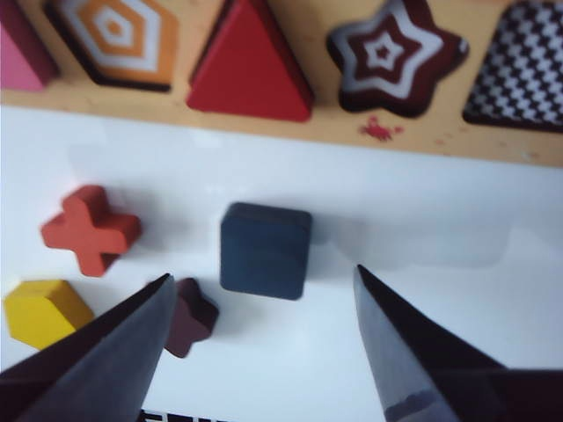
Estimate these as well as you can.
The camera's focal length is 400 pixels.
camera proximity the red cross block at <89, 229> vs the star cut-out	the star cut-out
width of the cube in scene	3 cm
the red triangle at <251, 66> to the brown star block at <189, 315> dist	10 cm
